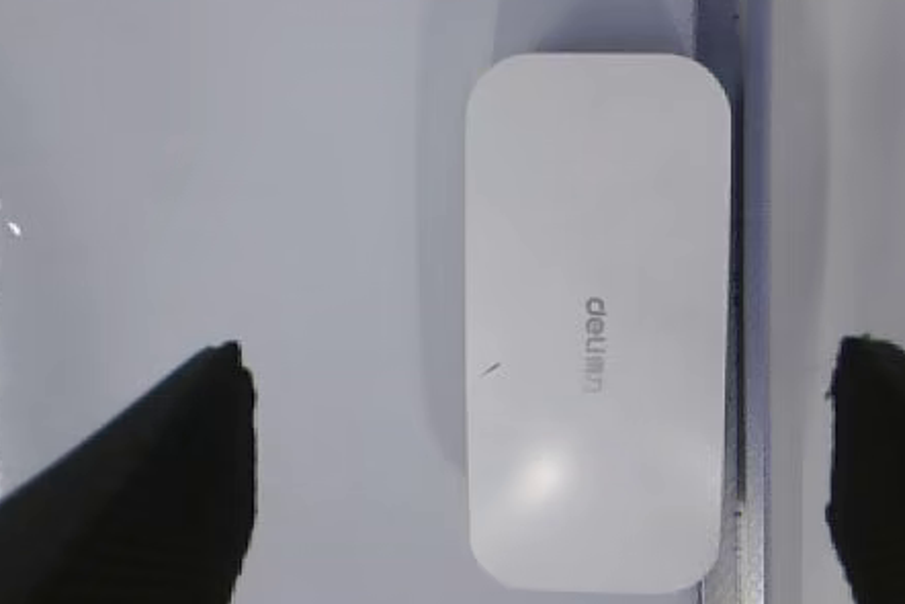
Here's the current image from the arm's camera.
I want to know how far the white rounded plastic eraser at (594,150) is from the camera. approx. 245 mm
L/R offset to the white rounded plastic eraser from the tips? right 16 mm
